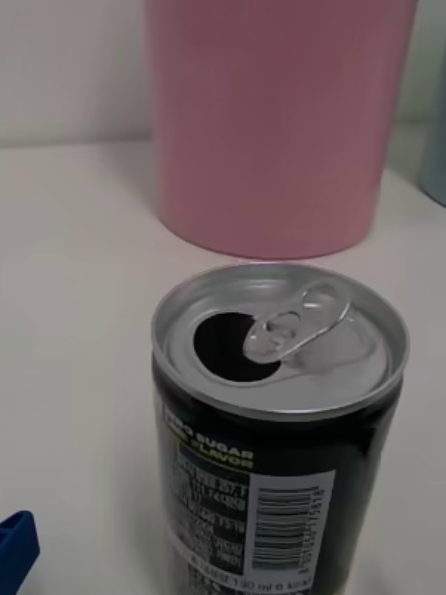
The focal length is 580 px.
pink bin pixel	(285, 59)
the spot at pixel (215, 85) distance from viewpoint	318 millimeters
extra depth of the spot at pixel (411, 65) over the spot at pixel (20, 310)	267 millimeters
